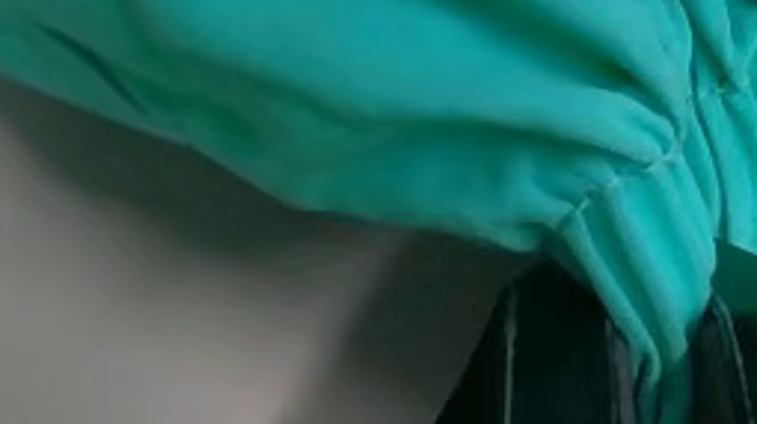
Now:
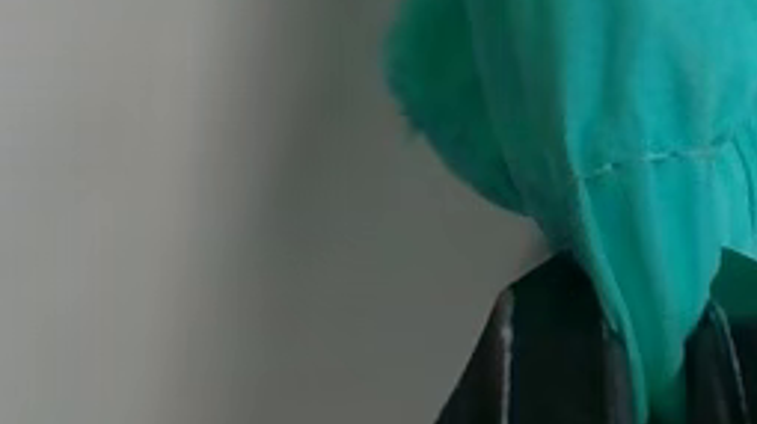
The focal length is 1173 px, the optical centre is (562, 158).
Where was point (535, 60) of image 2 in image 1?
moved
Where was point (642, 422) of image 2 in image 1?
on the gripper
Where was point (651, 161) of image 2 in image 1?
moved
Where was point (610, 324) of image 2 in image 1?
on the gripper
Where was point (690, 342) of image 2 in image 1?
on the gripper
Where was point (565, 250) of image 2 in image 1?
on the gripper
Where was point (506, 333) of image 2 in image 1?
on the gripper
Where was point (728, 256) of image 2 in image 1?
on the gripper
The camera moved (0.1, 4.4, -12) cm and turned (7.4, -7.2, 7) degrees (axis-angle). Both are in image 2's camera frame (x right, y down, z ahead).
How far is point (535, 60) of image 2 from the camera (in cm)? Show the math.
Match in image 1: it moved, so can't triangulate
Depth ≈ 9.0 cm
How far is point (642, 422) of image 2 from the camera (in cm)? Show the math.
Match in image 1: it moves with the camera, so can't triangulate
Depth ≈ 7.7 cm
